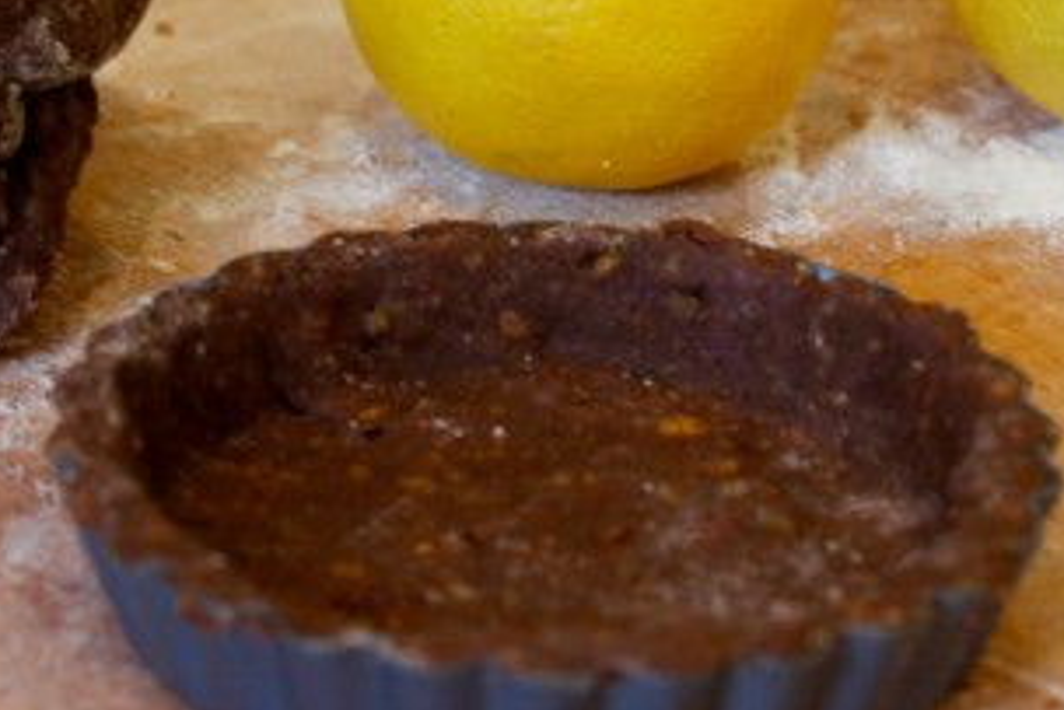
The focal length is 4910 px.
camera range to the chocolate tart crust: 53.5 centimeters
